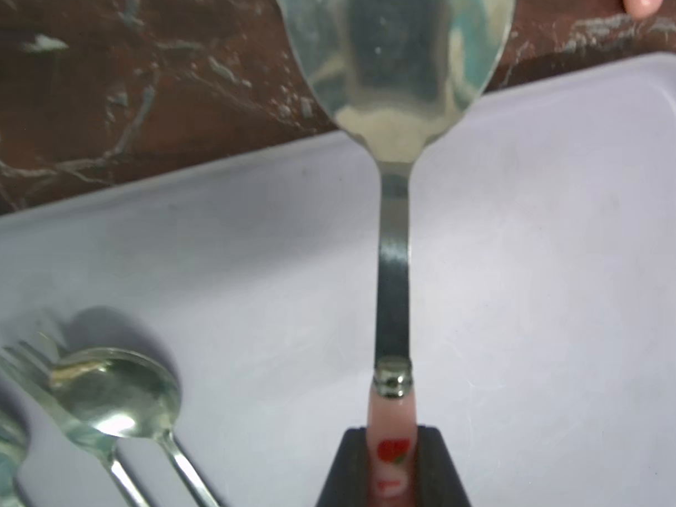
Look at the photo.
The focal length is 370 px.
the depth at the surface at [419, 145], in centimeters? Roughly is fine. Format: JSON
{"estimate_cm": 9}
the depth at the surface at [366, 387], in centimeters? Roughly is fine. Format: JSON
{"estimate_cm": 17}
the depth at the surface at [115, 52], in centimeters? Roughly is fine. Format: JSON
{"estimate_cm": 14}
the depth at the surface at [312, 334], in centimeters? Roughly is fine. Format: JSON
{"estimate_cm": 17}
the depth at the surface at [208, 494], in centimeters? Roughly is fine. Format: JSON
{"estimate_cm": 18}
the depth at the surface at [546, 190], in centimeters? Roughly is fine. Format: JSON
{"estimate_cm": 15}
